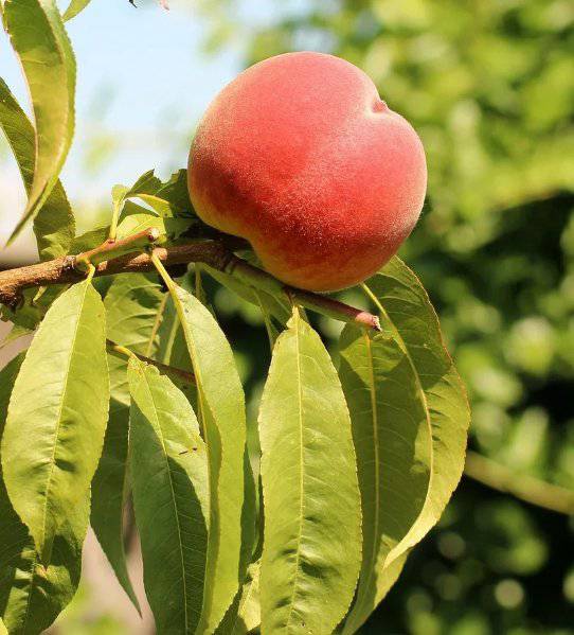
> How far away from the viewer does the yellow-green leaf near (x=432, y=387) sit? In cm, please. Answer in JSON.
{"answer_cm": 47.3}
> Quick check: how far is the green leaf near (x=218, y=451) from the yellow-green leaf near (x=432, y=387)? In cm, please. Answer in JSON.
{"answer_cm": 9.5}
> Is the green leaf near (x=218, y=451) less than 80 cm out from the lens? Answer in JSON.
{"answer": true}
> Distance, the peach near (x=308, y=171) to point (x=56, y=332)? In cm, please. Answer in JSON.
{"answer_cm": 8.8}
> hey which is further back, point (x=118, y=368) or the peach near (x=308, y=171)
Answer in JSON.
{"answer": "point (x=118, y=368)"}
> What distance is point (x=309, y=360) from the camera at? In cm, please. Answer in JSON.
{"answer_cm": 43.9}
